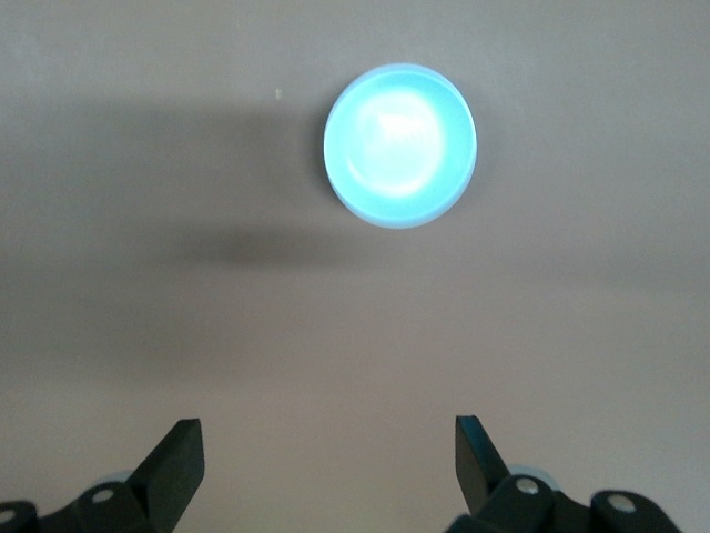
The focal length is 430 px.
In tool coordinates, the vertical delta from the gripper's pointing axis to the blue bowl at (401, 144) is 14.1 centimetres up.
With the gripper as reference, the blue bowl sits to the right.
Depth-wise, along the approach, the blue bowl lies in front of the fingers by 22.4 centimetres.
